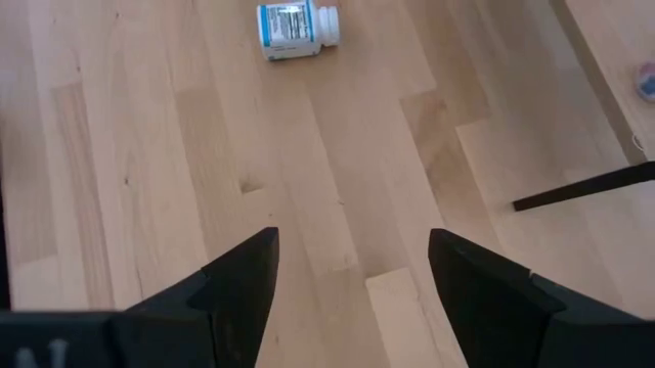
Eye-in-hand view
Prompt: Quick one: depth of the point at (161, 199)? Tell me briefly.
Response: Looks like 13.3 inches.

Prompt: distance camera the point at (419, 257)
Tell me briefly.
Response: Close to 13.0 inches.

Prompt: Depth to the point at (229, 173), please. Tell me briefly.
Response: Roughly 13.6 inches.

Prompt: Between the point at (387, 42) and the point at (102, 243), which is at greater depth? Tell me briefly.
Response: The more distant is the point at (387, 42).

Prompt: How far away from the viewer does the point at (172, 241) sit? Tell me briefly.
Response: 13.0 inches from the camera.

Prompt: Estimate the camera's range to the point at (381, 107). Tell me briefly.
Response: It's 14.3 inches away.

